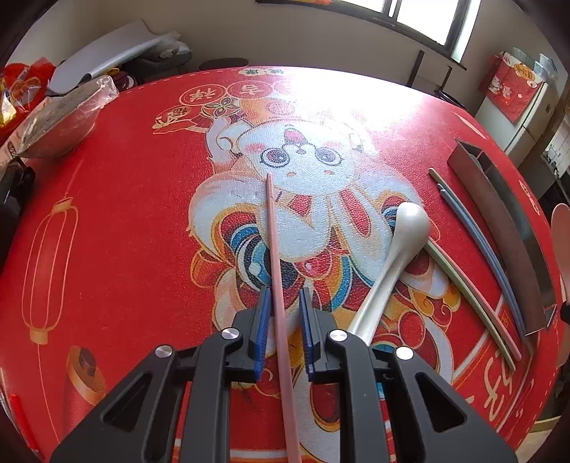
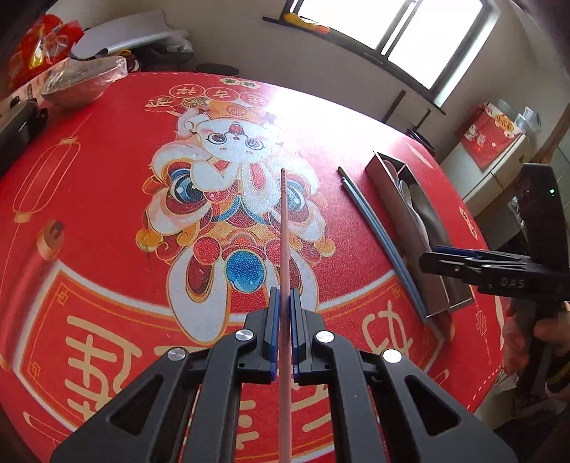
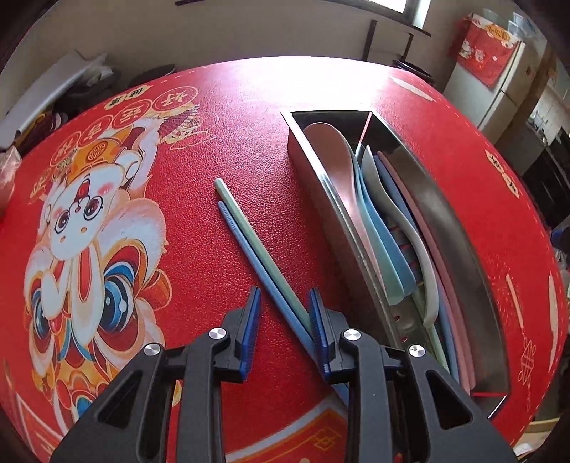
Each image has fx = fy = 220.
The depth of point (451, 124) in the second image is 133.1 centimeters.
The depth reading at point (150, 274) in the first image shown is 12.8 centimeters.
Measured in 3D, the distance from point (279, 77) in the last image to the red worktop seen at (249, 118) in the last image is 14.1 centimeters.
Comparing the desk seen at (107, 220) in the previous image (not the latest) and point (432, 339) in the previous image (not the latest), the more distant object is point (432, 339) in the previous image (not the latest).
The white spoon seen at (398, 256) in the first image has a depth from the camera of 14.2 centimeters.
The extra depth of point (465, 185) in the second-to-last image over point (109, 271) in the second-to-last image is 120.1 centimeters.
